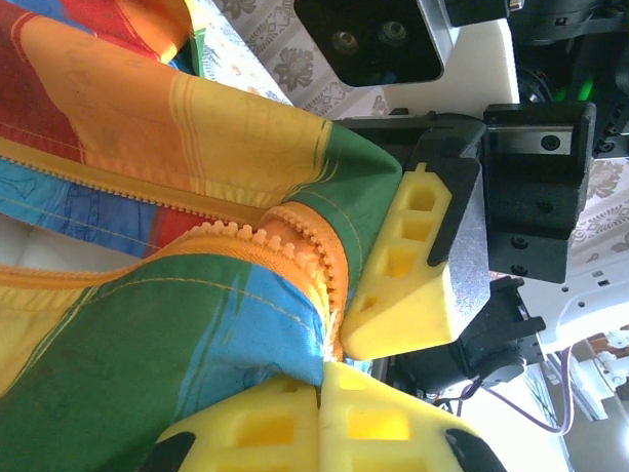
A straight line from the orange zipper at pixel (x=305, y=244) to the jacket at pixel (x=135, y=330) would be 0.04 metres long.
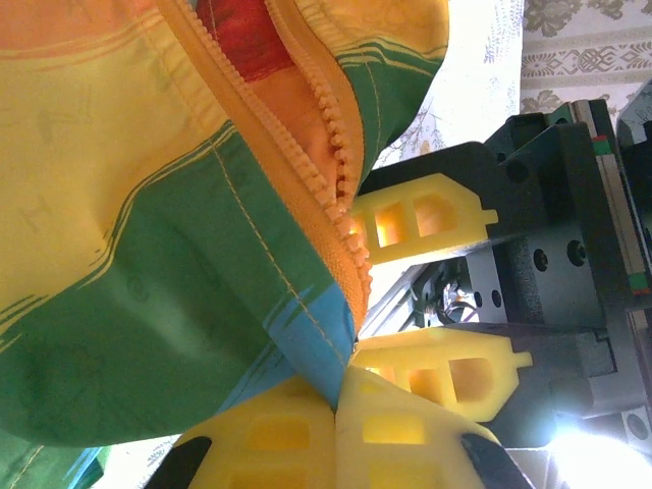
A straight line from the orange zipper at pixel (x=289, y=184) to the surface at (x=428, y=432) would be 0.05 metres long.
